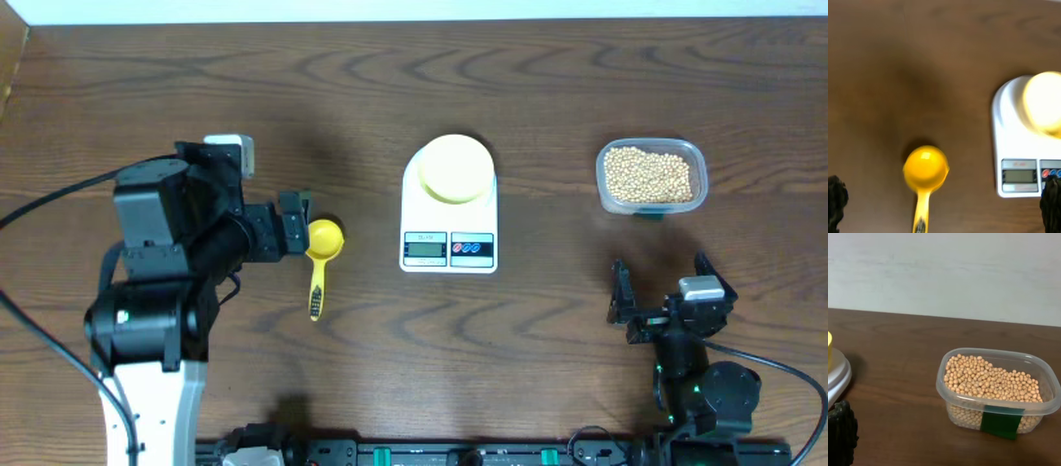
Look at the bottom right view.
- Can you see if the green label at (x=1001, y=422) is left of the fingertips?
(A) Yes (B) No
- (B) No
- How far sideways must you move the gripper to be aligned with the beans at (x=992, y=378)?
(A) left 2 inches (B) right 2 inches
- (B) right 2 inches
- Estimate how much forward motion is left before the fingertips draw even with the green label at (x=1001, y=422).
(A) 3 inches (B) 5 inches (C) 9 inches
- (B) 5 inches
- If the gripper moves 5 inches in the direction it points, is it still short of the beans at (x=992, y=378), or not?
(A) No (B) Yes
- (B) Yes
